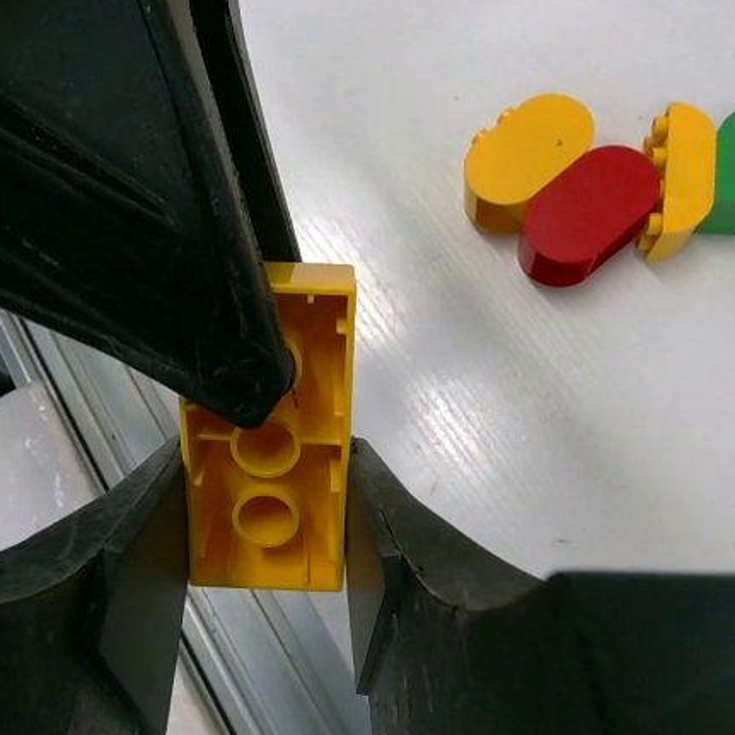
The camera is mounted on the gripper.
The real width of the red lego at pixel <596, 207> is roughly 1.6in.
In the real scene, the red lego at pixel <596, 207> and the yellow lego at pixel <266, 488> are separated by 9.1in, point to point.
Out of the yellow lego at pixel <266, 488> and the red lego at pixel <596, 207>, the one further from the camera is the red lego.
